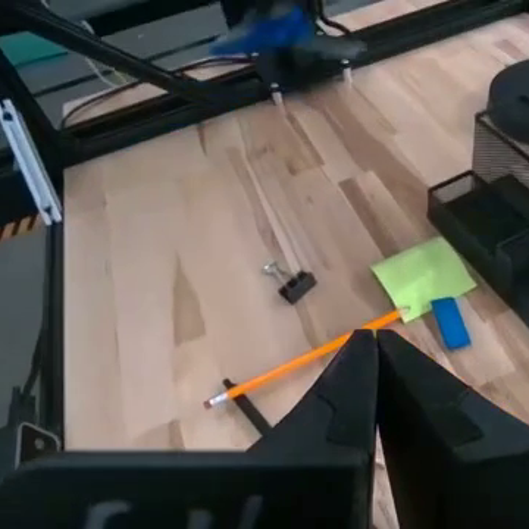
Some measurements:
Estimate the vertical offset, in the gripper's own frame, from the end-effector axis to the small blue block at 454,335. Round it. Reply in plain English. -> In the end effector's frame, the vertical correction needed to align with the small blue block at 454,335 is 14 cm down.
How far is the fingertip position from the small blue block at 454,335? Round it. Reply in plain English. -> I estimate 30 cm.
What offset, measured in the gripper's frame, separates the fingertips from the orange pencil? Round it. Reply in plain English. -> It's 4 cm left, 16 cm down and 24 cm forward.
